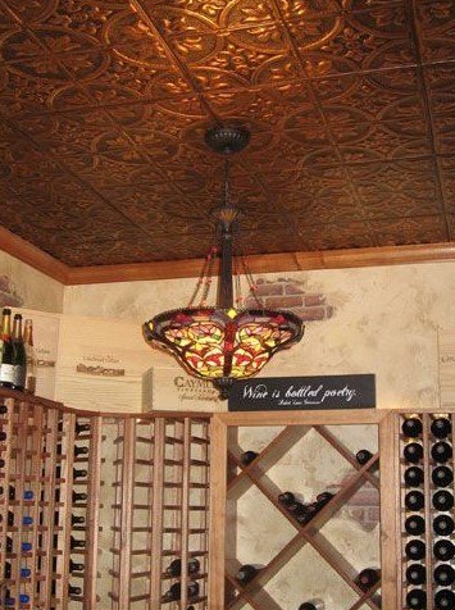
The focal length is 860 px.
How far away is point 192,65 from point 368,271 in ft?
7.57

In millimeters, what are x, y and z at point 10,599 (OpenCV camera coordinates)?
(-1014, 1377, 3965)

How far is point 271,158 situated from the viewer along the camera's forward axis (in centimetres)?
364

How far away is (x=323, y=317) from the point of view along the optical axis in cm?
496

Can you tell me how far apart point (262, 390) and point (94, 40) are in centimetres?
259

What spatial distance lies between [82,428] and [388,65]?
9.04ft

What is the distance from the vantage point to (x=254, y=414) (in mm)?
4747

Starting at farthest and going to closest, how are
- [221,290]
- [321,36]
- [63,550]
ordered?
[63,550] > [221,290] > [321,36]

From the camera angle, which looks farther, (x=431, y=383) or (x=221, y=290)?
(x=431, y=383)

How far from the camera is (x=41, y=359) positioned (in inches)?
181

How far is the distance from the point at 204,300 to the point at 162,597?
5.39 feet

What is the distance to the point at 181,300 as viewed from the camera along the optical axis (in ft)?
17.2

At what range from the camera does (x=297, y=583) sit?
4.73m

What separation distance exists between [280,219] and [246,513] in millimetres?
1700

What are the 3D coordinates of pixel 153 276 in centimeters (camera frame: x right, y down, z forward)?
(-46, -18, 529)

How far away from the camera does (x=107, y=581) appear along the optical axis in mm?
4874

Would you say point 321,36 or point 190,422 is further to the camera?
point 190,422

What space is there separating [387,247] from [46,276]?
2045 mm

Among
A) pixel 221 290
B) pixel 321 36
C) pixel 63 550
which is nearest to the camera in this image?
pixel 321 36

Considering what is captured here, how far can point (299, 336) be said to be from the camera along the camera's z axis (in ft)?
10.5

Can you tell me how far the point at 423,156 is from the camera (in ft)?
11.9

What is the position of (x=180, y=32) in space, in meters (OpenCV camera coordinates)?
(-0.15, -0.86, 2.70)
